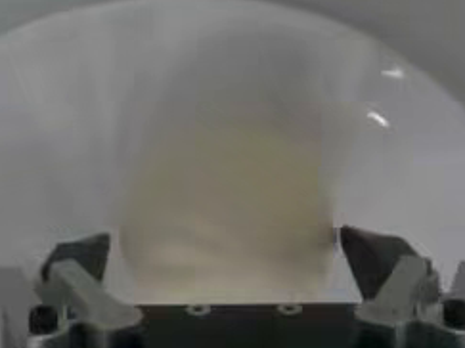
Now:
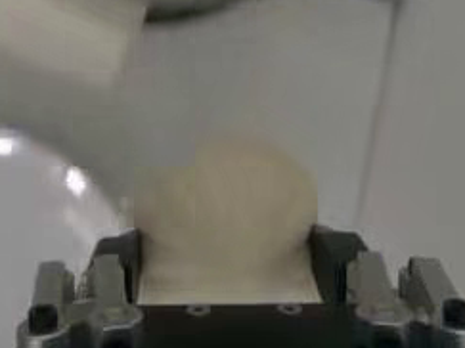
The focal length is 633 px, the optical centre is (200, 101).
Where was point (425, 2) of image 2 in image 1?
out of view
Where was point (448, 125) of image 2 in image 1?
out of view
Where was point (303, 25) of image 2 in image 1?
out of view
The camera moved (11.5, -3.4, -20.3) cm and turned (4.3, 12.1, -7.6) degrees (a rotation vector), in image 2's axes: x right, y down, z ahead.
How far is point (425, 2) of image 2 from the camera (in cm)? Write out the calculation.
In image 1: out of view, so can't triangulate
Depth by eye ≈ 62.2 cm
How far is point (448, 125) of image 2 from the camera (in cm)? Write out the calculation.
In image 1: out of view, so can't triangulate
Depth by eye ≈ 54.5 cm
